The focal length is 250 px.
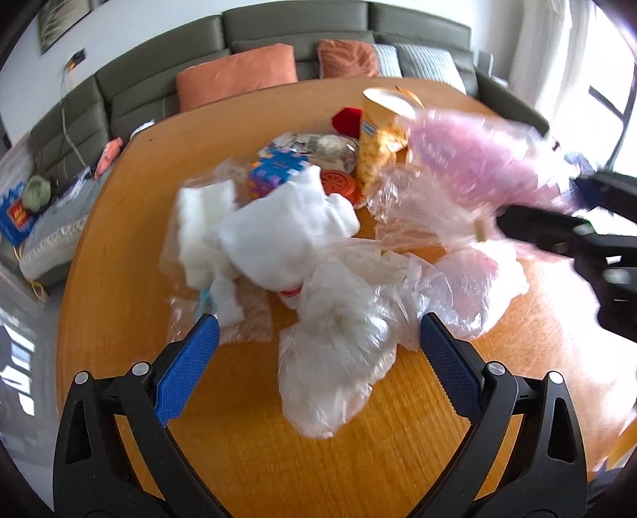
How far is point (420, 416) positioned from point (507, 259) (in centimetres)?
10.4

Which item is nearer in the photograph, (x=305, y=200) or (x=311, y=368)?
(x=311, y=368)

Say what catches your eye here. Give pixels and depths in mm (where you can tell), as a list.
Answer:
- worktop (565, 339)
- pink bag (477, 167): 91 mm
- window (613, 99)
- clear bag (339, 354)

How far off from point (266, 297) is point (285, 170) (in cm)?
9.1

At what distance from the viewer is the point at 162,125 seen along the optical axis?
0.356 m

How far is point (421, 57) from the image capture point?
2.832ft

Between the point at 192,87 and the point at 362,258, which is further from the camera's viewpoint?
the point at 192,87

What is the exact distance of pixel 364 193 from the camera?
186 mm

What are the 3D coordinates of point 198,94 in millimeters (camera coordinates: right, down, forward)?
(-523, -687, 797)

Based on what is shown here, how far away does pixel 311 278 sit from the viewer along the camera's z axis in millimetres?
117

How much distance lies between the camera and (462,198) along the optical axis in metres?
0.104

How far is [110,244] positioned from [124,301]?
83 mm

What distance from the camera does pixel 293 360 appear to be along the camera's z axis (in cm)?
10.1

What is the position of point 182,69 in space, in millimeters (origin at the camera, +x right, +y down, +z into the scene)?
(-661, -888, 787)

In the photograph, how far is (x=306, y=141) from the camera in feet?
0.746

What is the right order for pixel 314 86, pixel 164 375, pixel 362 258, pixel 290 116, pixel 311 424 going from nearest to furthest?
pixel 164 375, pixel 311 424, pixel 362 258, pixel 290 116, pixel 314 86

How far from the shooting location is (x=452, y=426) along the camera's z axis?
0.101 meters

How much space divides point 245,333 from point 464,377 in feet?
0.395
